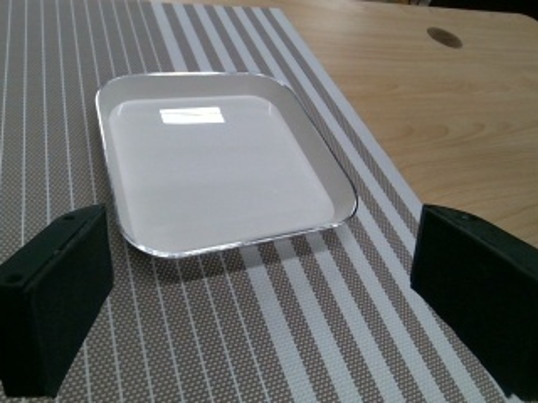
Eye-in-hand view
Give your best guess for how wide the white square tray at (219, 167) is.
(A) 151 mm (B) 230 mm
A
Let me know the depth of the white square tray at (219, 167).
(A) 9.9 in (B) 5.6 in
A
